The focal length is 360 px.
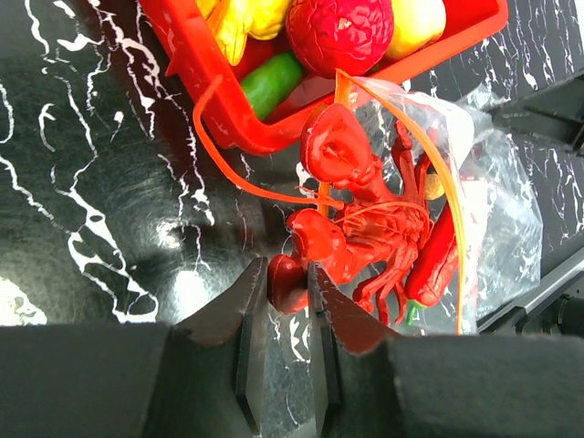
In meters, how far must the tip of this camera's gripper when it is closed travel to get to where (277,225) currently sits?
0.130

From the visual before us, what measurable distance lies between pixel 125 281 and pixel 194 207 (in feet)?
0.212

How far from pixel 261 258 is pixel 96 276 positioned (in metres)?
0.134

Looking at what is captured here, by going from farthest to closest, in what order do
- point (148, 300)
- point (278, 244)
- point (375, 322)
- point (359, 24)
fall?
point (278, 244) → point (148, 300) → point (359, 24) → point (375, 322)

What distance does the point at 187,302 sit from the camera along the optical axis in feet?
0.791

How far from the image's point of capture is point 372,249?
0.178 meters

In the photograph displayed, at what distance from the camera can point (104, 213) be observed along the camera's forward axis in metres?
0.218

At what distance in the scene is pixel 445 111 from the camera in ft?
0.621

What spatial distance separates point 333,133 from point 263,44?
165mm

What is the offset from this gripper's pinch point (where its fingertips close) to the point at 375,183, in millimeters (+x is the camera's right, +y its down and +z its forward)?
(42, -38, 23)

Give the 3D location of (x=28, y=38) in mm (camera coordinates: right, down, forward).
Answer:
(-152, -105, 202)

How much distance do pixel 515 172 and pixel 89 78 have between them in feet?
1.527

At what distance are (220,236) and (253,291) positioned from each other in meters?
0.158

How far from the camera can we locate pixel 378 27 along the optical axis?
0.206 meters

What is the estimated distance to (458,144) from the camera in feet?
0.613

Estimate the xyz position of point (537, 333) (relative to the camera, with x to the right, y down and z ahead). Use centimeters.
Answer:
(31.0, 14.1, 44.6)

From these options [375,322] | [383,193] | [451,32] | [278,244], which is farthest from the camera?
[451,32]

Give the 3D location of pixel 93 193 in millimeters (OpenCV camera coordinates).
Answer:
(-122, -17, 215)

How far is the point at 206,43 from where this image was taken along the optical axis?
0.568 feet

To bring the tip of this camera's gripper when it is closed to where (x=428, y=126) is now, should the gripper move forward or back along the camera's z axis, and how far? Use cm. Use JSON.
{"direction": "forward", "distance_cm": 3.0}

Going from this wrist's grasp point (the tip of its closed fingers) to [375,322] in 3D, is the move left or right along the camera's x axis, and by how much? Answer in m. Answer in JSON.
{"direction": "right", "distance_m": 0.021}

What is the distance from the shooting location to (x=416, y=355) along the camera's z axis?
0.106 feet

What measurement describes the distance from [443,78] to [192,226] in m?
0.314

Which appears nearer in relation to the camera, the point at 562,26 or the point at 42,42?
the point at 42,42

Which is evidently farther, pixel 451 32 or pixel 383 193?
pixel 451 32

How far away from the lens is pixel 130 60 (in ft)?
0.750
